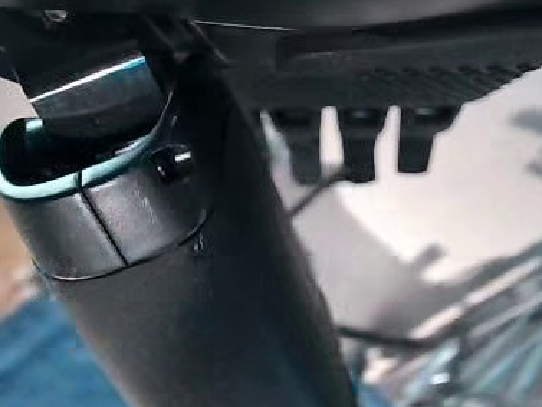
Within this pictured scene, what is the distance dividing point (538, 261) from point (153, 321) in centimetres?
66.9

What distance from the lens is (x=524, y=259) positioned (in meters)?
0.607

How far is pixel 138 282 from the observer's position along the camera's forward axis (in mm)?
66

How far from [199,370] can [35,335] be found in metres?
0.389

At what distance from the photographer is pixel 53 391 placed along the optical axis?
1.200 feet

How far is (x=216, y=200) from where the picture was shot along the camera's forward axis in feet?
0.213

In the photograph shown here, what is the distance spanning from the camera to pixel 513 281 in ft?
2.058

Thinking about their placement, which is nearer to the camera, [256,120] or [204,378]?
[204,378]

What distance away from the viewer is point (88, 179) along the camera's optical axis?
0.201 ft

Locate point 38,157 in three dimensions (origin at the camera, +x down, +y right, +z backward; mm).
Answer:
(-6, -34, -68)

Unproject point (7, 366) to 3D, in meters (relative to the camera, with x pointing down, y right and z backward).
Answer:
(0.137, -0.219, -0.369)

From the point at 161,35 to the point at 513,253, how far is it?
671 mm

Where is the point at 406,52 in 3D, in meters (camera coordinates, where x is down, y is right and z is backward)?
(-0.021, 0.019, -0.062)

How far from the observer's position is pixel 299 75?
73mm

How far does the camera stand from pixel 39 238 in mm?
65

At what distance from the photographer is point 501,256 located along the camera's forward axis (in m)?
0.624

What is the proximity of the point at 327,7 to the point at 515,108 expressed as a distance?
584 mm

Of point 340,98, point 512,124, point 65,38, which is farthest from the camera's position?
point 512,124

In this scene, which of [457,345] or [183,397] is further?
[457,345]

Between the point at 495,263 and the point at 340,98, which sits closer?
the point at 340,98

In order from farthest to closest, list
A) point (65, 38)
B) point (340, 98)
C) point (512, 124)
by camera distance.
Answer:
point (512, 124), point (340, 98), point (65, 38)
